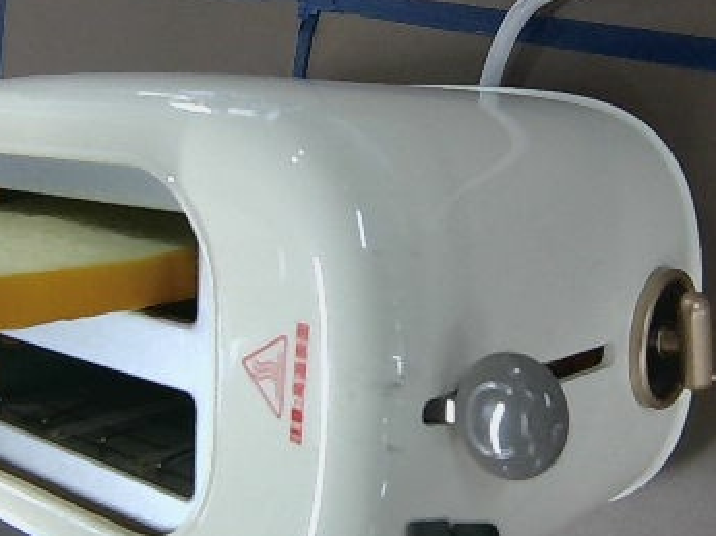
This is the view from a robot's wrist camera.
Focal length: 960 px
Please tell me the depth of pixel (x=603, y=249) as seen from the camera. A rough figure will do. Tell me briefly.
24 cm.
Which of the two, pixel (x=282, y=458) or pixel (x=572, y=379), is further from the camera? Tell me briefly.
That would be pixel (x=572, y=379).
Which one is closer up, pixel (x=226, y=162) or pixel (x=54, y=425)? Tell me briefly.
Should be pixel (x=226, y=162).
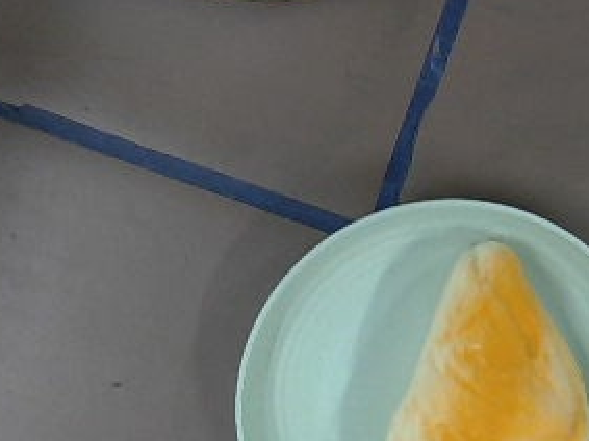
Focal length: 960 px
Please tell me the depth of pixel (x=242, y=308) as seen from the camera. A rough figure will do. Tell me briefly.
46 cm.
